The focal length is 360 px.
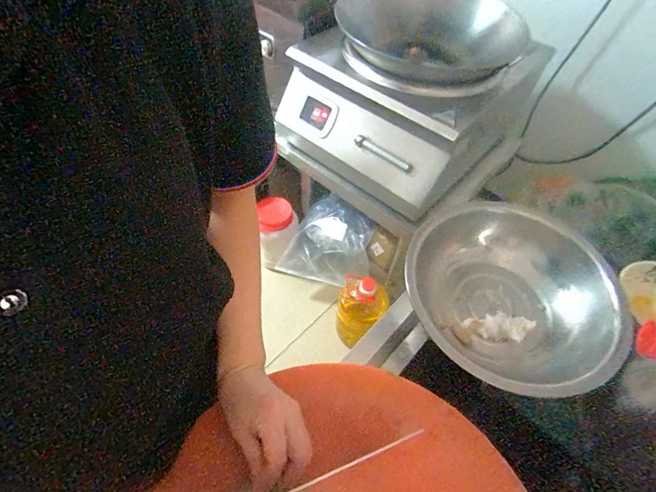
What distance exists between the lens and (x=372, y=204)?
1.03 metres

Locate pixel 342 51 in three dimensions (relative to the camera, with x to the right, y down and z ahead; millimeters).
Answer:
(39, -530, 989)

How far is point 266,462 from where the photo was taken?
0.33 meters

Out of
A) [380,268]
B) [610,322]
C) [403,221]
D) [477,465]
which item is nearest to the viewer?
[477,465]

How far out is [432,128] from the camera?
2.687 feet

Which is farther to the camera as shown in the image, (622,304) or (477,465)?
(622,304)

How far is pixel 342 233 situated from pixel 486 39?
720mm

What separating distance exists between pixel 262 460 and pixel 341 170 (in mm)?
828

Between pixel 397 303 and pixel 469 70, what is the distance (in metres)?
0.87

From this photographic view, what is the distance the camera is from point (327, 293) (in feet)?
4.56

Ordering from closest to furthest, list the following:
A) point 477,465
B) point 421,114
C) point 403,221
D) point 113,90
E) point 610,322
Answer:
1. point 113,90
2. point 477,465
3. point 610,322
4. point 421,114
5. point 403,221

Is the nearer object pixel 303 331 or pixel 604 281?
pixel 604 281

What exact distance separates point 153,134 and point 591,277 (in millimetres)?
553

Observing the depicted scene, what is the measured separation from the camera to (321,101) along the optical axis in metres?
1.02

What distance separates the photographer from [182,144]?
34.8 cm

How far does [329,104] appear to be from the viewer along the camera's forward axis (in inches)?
39.48

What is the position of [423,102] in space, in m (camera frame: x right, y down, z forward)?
(0.229, -0.345, 0.874)

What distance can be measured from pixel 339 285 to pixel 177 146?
3.319 ft

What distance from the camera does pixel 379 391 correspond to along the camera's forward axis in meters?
0.41

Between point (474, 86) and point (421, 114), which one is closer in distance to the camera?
point (421, 114)

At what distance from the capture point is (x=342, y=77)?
1002 millimetres

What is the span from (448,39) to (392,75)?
419 millimetres

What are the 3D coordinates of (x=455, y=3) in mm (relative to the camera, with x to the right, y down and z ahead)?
(412, -780, 1168)
